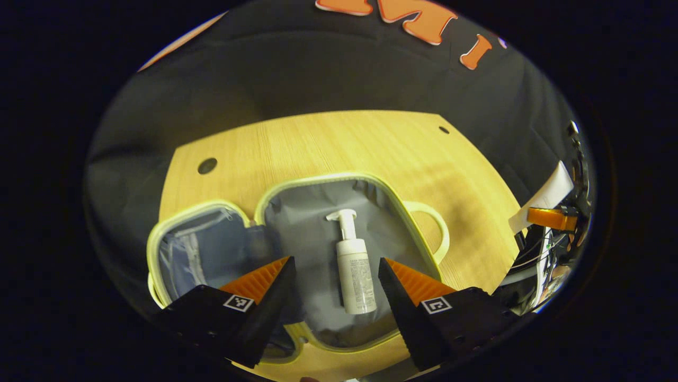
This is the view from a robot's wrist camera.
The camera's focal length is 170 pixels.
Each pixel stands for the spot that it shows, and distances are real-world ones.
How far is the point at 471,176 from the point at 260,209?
65.0 centimeters

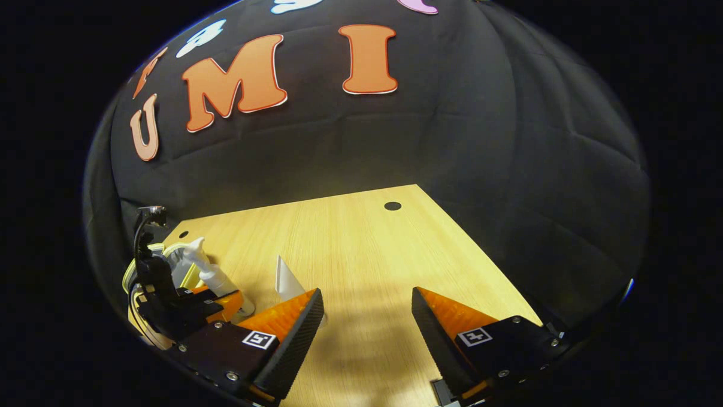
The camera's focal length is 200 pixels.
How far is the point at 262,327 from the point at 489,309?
32.7 centimeters

